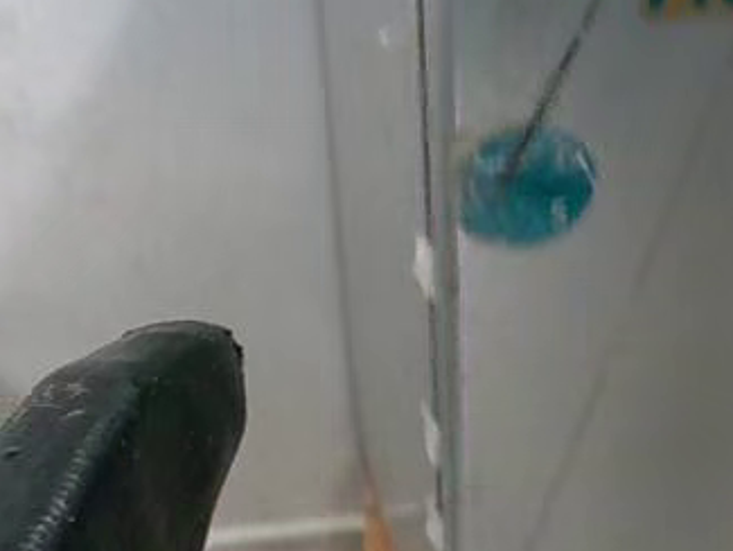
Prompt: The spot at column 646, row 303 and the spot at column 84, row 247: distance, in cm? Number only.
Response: 64.7

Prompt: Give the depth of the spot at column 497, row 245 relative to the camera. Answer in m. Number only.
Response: 0.477

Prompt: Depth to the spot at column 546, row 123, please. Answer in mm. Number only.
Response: 451

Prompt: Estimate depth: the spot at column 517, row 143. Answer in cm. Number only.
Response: 45.4

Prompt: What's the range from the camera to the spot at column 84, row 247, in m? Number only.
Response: 0.977

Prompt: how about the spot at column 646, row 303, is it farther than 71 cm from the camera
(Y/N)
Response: N.

